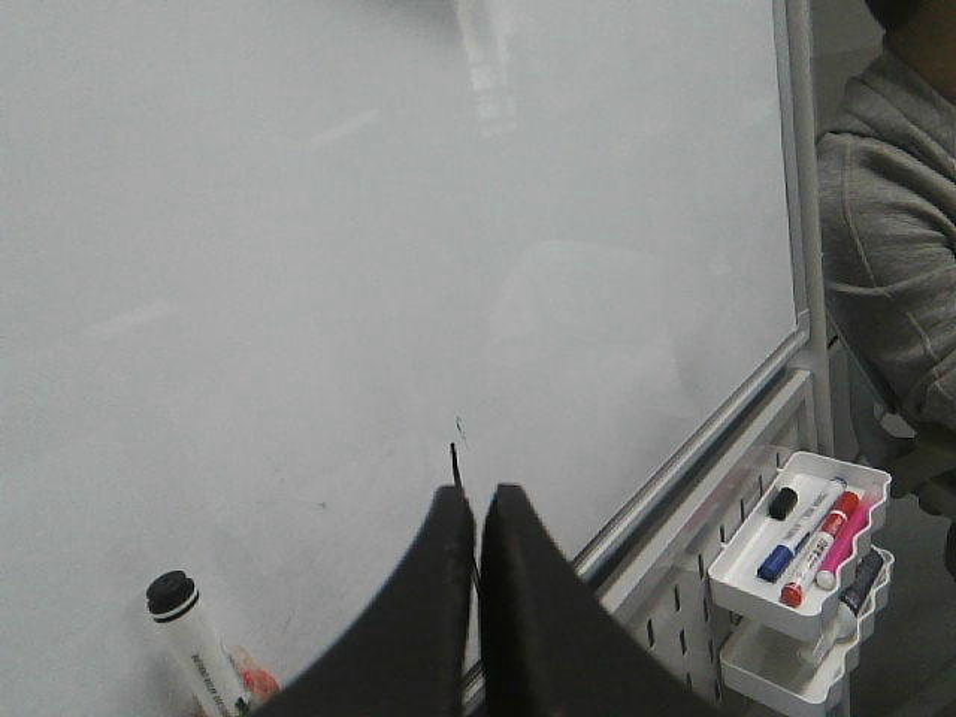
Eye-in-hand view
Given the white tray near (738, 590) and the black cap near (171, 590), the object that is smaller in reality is the black cap.
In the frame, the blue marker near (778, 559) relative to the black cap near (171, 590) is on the right.
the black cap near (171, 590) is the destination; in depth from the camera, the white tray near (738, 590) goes closer
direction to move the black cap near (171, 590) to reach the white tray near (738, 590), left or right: right
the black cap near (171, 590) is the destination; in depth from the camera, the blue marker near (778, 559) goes closer
